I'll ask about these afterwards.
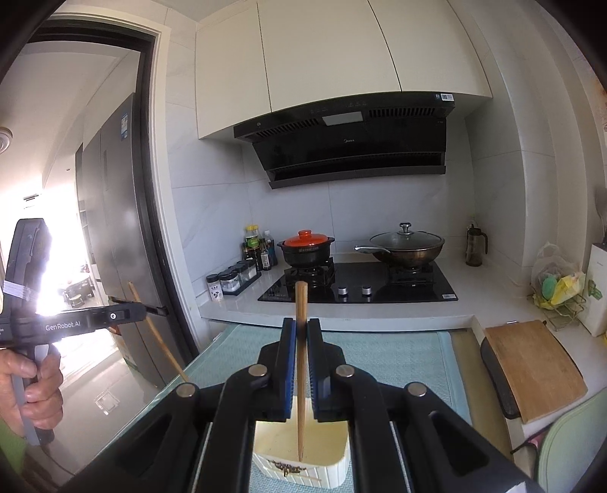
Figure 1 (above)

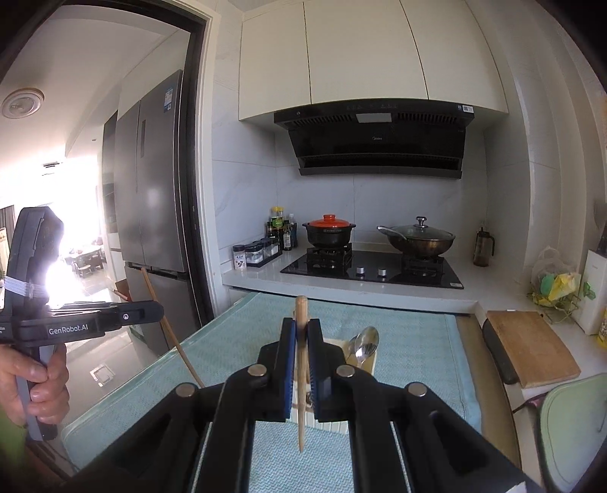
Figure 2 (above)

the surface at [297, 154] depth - 1133 mm
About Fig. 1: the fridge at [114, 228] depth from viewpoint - 914 mm
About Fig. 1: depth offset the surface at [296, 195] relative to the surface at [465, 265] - 322 mm
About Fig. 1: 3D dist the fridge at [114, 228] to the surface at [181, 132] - 604 mm
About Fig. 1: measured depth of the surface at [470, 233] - 865 mm
